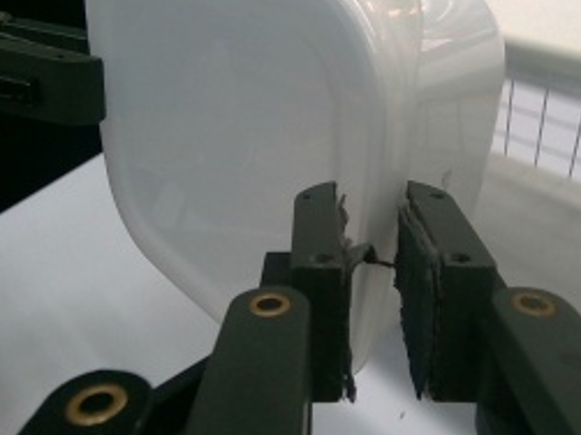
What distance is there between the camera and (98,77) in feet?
0.58

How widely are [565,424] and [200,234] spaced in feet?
0.50

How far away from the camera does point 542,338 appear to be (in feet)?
0.20

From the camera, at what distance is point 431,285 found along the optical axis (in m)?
0.07

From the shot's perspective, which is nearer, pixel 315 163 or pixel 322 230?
pixel 322 230

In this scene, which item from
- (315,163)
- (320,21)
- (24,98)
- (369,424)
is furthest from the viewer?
(369,424)

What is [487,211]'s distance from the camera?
348 mm

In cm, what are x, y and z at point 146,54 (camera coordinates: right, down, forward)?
(-4.7, -5.4, 16.7)

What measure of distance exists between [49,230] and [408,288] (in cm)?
44.9

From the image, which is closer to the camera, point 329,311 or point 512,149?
point 329,311

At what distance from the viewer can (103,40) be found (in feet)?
0.58

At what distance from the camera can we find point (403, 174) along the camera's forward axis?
104 mm

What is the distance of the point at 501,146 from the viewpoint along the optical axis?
1.330ft

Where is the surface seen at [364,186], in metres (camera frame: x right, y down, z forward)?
(0.016, -0.007, 0.104)

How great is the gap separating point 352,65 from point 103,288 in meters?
0.36

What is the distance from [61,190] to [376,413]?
1.230 feet

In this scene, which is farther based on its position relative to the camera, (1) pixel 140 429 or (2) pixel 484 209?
(2) pixel 484 209

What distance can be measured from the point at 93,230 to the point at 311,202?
0.40 m

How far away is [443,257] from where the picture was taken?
0.07 m

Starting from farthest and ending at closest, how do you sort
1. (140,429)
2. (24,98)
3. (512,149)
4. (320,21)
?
(512,149)
(24,98)
(320,21)
(140,429)

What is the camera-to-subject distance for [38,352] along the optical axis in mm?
374

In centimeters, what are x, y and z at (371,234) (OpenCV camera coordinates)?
(1.8, 0.4, 10.9)

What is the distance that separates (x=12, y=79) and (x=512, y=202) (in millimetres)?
309
